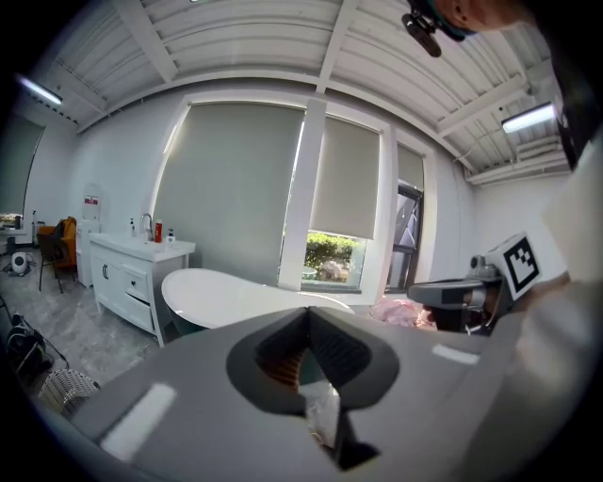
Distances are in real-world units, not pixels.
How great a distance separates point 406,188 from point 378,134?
819mm

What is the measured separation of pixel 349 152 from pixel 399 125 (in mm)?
858

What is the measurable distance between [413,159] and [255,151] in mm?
2089

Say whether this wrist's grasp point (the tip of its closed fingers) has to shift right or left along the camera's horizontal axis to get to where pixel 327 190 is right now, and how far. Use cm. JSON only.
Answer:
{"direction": "right", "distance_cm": 22.2}

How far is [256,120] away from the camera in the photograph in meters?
1.261

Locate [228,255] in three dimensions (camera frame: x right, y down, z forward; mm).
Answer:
(-749, 154, 1286)

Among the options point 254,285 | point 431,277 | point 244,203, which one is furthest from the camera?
point 431,277

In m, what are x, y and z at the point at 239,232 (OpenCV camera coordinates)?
(-0.629, -0.068, 1.297)

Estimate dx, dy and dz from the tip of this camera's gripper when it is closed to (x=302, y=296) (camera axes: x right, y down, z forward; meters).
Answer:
(-0.026, 0.439, 1.081)

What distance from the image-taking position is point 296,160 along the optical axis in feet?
4.420

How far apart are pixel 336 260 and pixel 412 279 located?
1.200 metres

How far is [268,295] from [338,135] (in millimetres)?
1838

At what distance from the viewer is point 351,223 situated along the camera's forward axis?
4.794 feet

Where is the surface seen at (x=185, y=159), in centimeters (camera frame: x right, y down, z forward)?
(-131.5, -88.6, 115.5)

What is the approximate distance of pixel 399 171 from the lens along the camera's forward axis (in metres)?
1.544

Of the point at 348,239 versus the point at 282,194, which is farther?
the point at 348,239

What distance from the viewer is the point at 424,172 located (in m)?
1.616

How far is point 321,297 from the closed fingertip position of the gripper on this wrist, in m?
1.195

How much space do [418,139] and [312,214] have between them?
1.825 meters

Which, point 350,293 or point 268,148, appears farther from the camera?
point 350,293

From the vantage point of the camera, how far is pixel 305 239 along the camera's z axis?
1.248 meters

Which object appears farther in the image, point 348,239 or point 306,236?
point 348,239

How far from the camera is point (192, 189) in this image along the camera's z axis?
119.5 cm

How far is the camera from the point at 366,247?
1666mm

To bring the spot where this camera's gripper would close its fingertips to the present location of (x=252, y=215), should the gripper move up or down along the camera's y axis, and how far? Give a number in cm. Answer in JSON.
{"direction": "up", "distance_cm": 29.4}

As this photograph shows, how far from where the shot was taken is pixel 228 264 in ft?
4.226

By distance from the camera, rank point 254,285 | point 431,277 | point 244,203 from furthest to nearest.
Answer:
point 431,277 > point 244,203 > point 254,285
